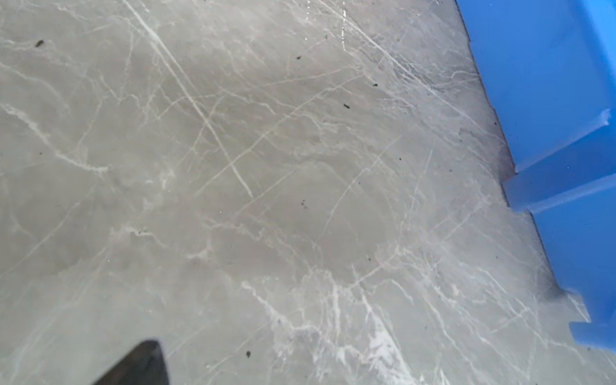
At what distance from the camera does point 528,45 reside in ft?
0.630

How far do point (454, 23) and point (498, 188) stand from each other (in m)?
0.093

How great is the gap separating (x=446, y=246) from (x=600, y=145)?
0.330ft

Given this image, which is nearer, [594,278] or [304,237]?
[594,278]

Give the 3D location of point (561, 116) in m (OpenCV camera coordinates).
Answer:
(0.104, -0.028, 0.178)

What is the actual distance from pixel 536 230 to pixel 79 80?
0.781 ft

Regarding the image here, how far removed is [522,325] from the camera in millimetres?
233

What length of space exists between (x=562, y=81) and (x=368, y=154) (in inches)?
4.10

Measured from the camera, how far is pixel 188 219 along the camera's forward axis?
24.1 cm

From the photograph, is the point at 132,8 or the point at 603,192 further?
the point at 132,8

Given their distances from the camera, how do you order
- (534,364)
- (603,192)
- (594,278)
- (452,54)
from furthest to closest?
1. (452,54)
2. (534,364)
3. (594,278)
4. (603,192)

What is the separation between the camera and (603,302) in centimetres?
19.2

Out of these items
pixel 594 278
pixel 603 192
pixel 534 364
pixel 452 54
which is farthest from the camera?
pixel 452 54

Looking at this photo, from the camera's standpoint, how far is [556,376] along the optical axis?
0.753ft

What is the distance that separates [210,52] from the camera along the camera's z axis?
254mm

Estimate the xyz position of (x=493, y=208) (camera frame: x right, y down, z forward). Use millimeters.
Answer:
(97, 8, 242)

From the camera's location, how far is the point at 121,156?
24.5 cm

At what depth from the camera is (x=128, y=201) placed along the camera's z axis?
0.242 meters

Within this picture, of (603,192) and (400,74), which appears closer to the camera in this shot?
(603,192)

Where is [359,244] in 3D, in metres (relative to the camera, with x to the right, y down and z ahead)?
(0.027, 0.022, 0.239)

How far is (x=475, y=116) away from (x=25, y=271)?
0.217 meters

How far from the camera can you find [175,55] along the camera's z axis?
10.00 inches

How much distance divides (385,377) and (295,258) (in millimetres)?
64
